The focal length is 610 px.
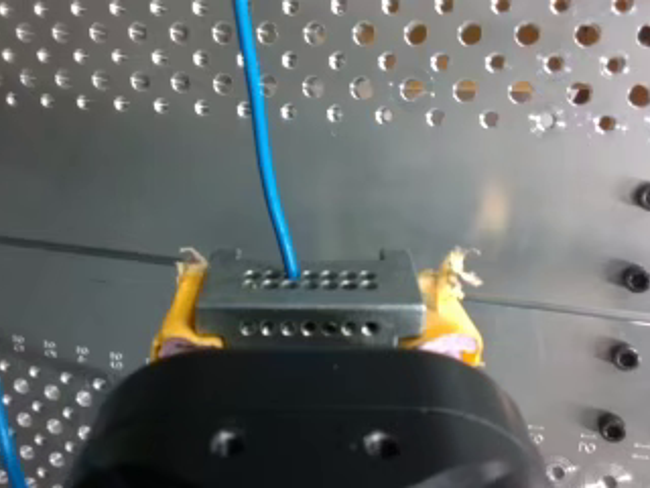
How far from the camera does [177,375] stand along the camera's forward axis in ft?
0.27

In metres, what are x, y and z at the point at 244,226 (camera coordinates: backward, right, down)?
(-0.270, -0.036, -0.008)

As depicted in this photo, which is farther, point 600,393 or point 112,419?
point 600,393

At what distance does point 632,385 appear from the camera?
0.24 m

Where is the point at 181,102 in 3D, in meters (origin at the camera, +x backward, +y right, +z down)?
(-0.265, -0.063, -0.062)

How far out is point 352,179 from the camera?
9.91 inches

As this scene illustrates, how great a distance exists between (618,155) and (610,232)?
0.03m

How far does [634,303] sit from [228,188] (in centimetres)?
16.9

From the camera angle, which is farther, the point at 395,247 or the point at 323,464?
the point at 395,247

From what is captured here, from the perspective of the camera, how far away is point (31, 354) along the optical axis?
32.0 centimetres

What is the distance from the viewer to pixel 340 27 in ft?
0.79

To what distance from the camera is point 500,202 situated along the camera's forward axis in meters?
0.24

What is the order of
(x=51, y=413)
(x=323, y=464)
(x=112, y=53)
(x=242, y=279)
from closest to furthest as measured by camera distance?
(x=323, y=464), (x=242, y=279), (x=112, y=53), (x=51, y=413)

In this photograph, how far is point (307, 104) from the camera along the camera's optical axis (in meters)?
0.25

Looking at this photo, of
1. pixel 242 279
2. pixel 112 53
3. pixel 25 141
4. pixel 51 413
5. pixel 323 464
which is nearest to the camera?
pixel 323 464

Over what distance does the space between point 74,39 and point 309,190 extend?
12.8 centimetres

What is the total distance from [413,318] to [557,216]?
140 millimetres

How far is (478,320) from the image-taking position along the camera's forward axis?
24.9 cm

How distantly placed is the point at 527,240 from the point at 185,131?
0.15m

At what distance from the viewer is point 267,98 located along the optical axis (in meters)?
0.25

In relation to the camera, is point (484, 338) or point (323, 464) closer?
point (323, 464)

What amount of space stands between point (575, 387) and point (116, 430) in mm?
212

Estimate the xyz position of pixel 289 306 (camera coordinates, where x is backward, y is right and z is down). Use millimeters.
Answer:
(-113, -7, 12)
